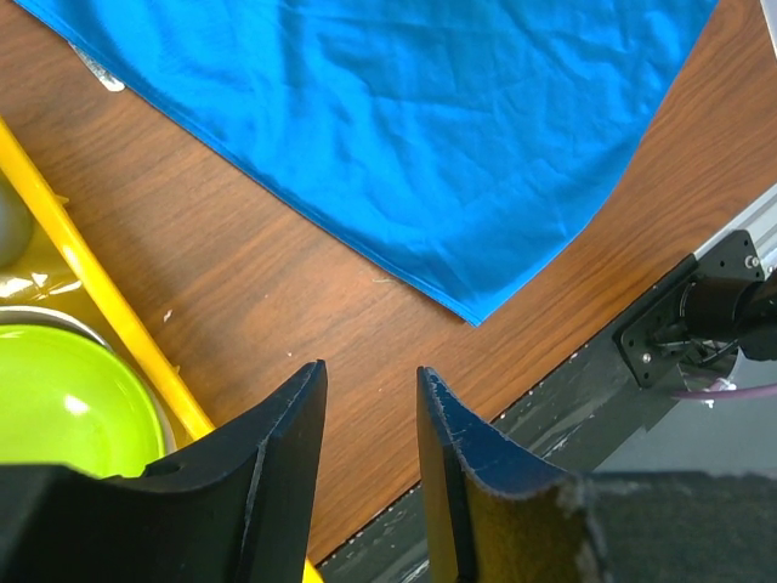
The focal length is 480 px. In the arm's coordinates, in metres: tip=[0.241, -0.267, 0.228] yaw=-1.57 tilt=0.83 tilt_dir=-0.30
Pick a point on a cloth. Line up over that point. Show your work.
Cloth: pixel (454, 136)
Going straight down, the gripper lands at: (289, 310)
Gap right in the image ≈ 0.132 m
Gap up in the image ≈ 0.139 m
Image right, in the arm's axes = (cos(yaw), sin(yaw)) = (cos(-1.57), sin(-1.57)) = (0.001, -1.000)
Image up, in the arm's axes = (-sin(yaw), cos(yaw)) = (1.000, 0.001)
Move = gap right × image right + gap up × image up = 0.132 × (0.001, -1.000) + 0.139 × (1.000, 0.001) = (0.139, -0.132) m
Target = tip + move = (0.241, -0.267) + (0.139, -0.132) = (0.380, -0.399) m
Length of the move = √(0.139² + (-0.132)²) = 0.192 m
Lined up before moving (within 0.02 m)? 0.192 ≥ 0.02, so no
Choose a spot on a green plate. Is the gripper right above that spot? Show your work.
Green plate: pixel (77, 409)
Going straight down, the gripper lands at: (289, 310)
Gap right in the image ≈ -0.120 m
Gap up in the image ≈ -0.045 m
Image right, in the arm's axes = (cos(yaw), sin(yaw)) = (cos(-1.57), sin(-1.57)) = (0.001, -1.000)
Image up, in the arm's axes = (-sin(yaw), cos(yaw)) = (1.000, 0.001)
Move = gap right × image right + gap up × image up = -0.120 × (0.001, -1.000) + (-0.045) × (1.000, 0.001) = (-0.045, 0.120) m
Target = tip + move = (0.241, -0.267) + (-0.045, 0.120) = (0.196, -0.147) m
Length of the move = √((-0.045)² + 0.120²) = 0.128 m
Lined up (within 0.02 m)? 0.128 ≥ 0.02, so no
